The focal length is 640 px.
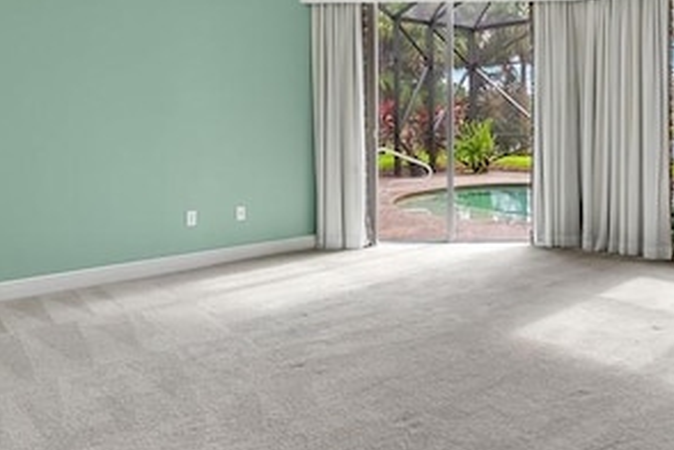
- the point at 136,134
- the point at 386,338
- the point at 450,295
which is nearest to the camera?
the point at 386,338

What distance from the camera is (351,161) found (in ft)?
18.5

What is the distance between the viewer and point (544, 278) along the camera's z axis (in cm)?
439

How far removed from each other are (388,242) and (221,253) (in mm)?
1453

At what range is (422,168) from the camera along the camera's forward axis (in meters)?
6.23

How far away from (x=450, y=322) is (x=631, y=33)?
2.84 metres

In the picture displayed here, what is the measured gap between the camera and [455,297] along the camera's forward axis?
4105mm

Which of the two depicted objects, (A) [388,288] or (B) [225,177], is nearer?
(A) [388,288]

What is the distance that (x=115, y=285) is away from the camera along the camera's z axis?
4885 millimetres

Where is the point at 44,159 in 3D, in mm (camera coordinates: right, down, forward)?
(-1847, -472, 4658)

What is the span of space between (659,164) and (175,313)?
3564mm

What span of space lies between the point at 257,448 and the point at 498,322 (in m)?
1.61

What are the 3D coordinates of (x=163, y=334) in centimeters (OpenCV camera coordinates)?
(-87, 54, 378)

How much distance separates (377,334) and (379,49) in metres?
3.11

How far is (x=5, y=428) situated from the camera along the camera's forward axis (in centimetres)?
283

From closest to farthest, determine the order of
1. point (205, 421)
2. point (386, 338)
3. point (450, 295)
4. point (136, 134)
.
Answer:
point (205, 421) < point (386, 338) < point (450, 295) < point (136, 134)

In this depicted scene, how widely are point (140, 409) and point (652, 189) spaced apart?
3.79m

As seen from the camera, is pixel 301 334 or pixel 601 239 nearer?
pixel 301 334

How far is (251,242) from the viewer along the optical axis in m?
5.59

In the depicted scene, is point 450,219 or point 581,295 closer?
point 581,295

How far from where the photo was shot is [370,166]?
583 centimetres

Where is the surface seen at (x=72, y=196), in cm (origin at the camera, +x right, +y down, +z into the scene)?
(-172, -24, 479)

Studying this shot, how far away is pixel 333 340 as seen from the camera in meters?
3.50
